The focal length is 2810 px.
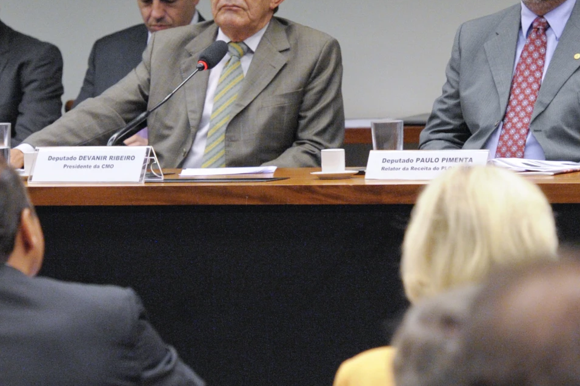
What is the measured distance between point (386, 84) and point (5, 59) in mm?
1736

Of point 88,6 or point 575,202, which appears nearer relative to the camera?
point 575,202

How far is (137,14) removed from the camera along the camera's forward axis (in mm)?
11339

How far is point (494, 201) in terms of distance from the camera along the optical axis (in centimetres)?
347

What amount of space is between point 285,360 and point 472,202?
9.15 ft

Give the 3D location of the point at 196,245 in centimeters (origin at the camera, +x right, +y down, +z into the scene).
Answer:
(-21, 12, 639)

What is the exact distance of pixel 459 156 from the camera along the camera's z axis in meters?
6.25

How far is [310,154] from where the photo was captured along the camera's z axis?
25.6ft

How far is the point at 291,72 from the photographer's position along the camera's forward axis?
26.0 feet

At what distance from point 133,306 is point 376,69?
22.9 ft

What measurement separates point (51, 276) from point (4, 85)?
3290 millimetres

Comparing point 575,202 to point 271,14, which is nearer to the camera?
point 575,202

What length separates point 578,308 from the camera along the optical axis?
1.72 meters

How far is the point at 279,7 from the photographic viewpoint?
10.8m

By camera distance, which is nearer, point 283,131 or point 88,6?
point 283,131

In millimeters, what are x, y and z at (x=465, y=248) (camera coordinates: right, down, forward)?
(215, 69, 3456)

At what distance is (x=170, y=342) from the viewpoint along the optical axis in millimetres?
6391

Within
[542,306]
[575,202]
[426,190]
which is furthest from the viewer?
[575,202]

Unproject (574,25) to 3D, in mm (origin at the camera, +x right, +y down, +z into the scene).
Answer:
(788, -465, 7765)

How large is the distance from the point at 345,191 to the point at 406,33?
4771 mm

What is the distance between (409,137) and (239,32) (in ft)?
6.70

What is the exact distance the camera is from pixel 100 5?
11.4 m

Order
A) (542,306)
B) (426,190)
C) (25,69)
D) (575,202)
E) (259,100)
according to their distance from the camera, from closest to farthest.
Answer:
(542,306) < (426,190) < (575,202) < (259,100) < (25,69)
